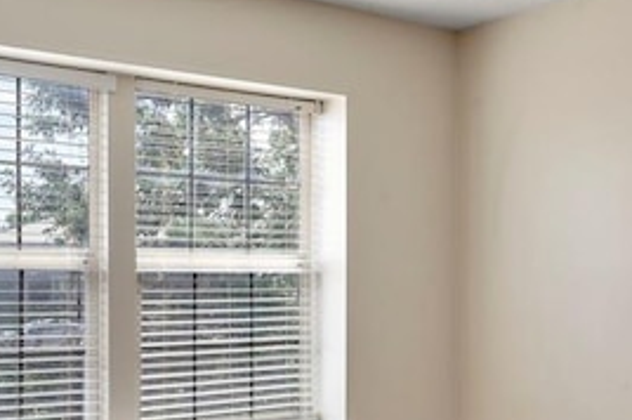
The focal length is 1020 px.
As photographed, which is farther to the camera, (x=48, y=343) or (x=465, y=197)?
(x=465, y=197)

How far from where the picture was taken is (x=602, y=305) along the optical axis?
4.11 metres

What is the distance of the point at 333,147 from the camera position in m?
4.65

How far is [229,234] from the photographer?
4.44 m

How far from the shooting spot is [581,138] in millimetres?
4265

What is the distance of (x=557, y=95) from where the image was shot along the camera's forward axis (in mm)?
4388

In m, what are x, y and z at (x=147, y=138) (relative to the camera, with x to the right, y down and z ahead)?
(-0.65, -0.27, 4.23)

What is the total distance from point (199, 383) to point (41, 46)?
1437 mm

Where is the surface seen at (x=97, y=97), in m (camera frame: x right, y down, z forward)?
(-0.81, -0.41, 4.11)

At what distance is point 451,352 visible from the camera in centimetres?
484

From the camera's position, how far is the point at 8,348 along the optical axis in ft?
12.7

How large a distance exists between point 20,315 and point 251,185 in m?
1.12

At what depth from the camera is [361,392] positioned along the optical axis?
4556 mm

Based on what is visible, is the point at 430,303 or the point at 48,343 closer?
the point at 48,343

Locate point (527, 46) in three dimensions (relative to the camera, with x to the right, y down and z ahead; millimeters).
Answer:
(944, -733, 4564)

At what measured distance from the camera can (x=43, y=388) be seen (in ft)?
13.0

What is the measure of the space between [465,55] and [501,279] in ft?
3.60

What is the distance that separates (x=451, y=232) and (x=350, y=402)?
38.1 inches

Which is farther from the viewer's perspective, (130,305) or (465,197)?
(465,197)

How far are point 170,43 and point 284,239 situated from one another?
983mm

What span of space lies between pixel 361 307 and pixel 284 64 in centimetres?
110
